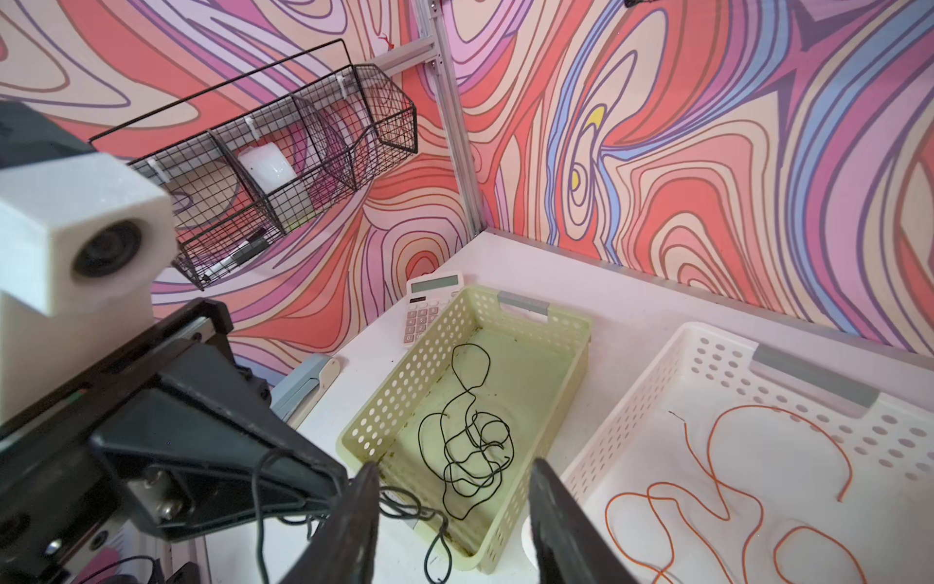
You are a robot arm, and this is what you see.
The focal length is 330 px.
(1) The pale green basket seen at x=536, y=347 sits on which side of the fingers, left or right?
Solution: Right.
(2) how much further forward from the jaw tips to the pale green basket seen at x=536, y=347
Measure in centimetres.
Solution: 35.2cm.
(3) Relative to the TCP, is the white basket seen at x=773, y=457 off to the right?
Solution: Yes.
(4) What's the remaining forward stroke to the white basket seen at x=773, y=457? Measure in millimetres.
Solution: 156mm.
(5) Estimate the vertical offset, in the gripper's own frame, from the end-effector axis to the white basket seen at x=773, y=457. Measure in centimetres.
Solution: Down 19.8cm.
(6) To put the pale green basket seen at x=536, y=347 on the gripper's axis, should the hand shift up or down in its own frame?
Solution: Down.
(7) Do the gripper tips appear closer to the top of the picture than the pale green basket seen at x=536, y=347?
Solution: No.
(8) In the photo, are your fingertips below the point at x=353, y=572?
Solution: No.
